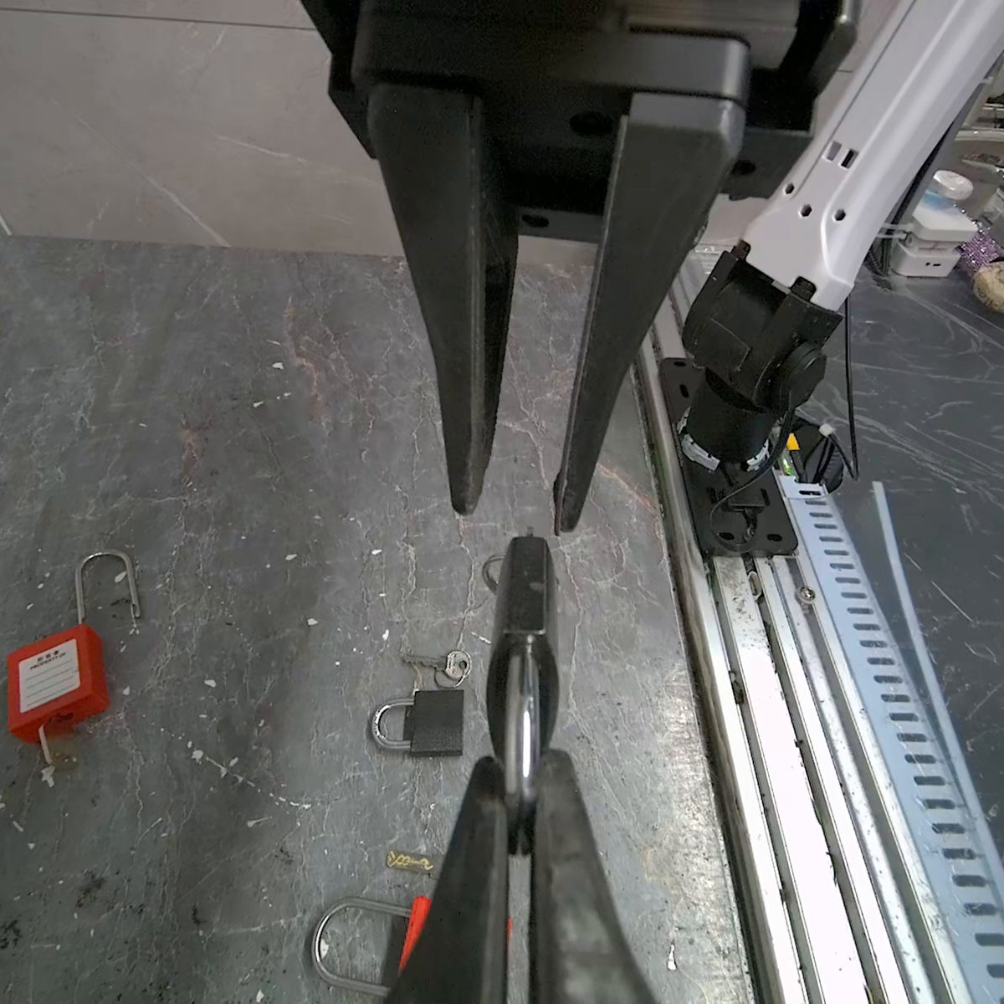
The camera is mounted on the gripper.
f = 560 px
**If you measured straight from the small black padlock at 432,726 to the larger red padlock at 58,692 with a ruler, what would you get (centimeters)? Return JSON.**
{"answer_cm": 19.9}

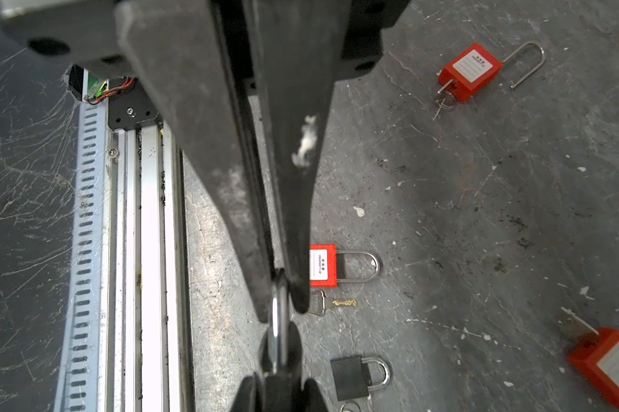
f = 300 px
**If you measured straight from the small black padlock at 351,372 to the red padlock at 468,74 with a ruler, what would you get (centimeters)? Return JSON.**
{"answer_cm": 30.6}

